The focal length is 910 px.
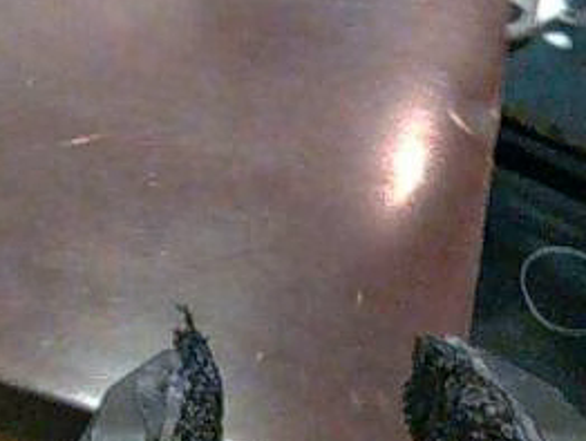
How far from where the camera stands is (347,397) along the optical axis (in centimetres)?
17.8

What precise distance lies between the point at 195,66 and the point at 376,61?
0.06 metres

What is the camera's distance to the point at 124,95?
263mm

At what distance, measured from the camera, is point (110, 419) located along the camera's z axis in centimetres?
8.6

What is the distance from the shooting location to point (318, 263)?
216 mm

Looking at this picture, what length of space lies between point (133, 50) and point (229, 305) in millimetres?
120

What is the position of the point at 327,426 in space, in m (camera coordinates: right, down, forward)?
(0.006, 0.039, 0.170)

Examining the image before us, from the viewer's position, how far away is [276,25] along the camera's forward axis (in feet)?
1.05

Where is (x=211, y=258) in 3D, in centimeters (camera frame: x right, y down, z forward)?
(-2.0, 0.9, 21.1)

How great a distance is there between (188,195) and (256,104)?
5.4cm

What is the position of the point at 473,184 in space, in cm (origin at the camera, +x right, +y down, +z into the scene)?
(4.9, -0.9, 25.3)

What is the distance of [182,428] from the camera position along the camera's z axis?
8.7 centimetres

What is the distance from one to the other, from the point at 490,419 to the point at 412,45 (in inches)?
9.80

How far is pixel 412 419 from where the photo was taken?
0.377 ft

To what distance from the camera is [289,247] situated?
21.9cm

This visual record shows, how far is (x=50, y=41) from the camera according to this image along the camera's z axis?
0.28 meters

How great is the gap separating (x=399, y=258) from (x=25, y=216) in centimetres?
9.0
